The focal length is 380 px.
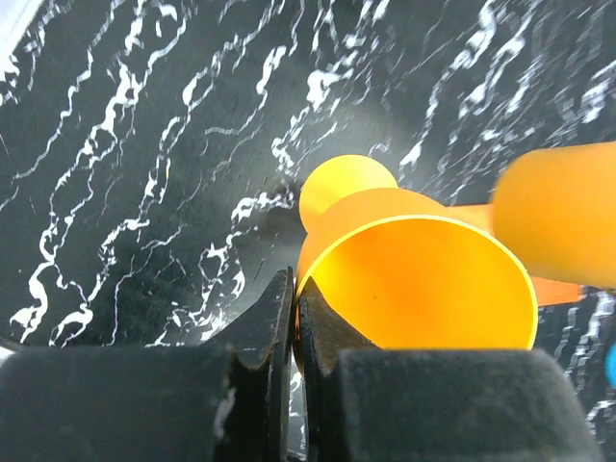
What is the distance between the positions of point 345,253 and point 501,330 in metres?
0.089

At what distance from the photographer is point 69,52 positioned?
34.3 centimetres

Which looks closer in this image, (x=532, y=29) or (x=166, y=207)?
(x=166, y=207)

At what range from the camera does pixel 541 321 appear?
17.82 inches

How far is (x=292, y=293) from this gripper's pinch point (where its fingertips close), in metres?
0.024

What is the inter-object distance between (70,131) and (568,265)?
1.317ft

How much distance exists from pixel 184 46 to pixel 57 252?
230mm

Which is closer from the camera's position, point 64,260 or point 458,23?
point 64,260

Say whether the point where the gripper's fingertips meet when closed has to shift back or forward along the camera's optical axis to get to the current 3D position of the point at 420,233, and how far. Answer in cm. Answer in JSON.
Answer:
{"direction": "forward", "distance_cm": 3.6}

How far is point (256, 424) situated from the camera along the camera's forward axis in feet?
0.180

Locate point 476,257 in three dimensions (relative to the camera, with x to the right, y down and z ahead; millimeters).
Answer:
(71, 10, 151)

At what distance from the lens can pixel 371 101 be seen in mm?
402

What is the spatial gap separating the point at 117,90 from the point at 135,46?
45mm

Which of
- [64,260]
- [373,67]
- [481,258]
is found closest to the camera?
[481,258]

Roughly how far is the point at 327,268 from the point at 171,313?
22.7 cm

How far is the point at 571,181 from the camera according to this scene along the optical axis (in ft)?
0.618

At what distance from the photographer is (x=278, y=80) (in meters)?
0.382

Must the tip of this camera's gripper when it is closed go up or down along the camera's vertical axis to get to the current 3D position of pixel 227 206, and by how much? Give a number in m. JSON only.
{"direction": "up", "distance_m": 0.046}

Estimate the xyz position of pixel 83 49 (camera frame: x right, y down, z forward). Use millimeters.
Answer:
(-202, -171, 346)

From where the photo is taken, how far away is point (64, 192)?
1.138ft

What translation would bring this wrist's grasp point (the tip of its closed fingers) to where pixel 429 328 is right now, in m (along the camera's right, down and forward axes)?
(0.060, 0.024, 0.020)

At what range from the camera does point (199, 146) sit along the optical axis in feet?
1.209

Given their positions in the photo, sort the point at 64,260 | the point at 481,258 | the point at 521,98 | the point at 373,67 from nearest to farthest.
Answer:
1. the point at 481,258
2. the point at 64,260
3. the point at 373,67
4. the point at 521,98

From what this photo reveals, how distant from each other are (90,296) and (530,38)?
21.99 inches

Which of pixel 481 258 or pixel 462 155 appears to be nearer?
pixel 481 258

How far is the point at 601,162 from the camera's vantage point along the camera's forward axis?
18.0 centimetres

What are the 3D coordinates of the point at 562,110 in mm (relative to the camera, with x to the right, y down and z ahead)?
(316, -149, 450)
